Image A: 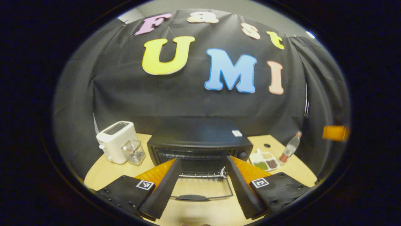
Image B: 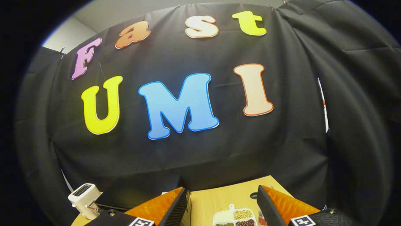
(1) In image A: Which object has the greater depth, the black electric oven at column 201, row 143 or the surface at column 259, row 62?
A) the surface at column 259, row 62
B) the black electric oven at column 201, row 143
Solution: A
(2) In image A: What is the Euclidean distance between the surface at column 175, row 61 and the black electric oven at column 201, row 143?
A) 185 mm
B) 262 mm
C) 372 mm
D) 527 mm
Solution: D
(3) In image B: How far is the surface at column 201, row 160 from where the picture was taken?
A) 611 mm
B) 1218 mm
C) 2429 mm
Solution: A
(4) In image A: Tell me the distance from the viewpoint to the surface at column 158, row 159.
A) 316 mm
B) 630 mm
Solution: A
